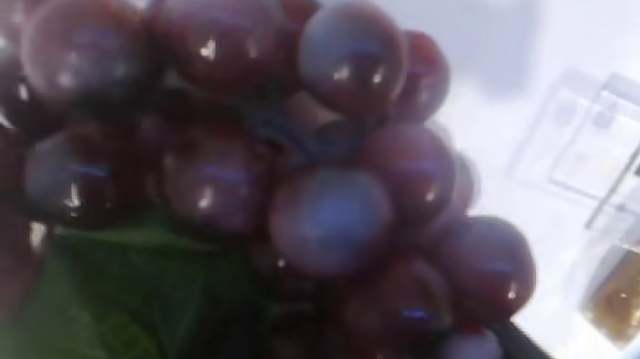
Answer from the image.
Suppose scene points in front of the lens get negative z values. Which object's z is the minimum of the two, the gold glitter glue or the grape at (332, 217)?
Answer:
The gold glitter glue
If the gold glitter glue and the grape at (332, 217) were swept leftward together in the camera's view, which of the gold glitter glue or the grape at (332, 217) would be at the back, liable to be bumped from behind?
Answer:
The gold glitter glue
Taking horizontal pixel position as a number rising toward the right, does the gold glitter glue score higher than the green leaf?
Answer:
Yes
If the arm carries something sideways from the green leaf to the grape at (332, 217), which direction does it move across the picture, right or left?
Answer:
Right
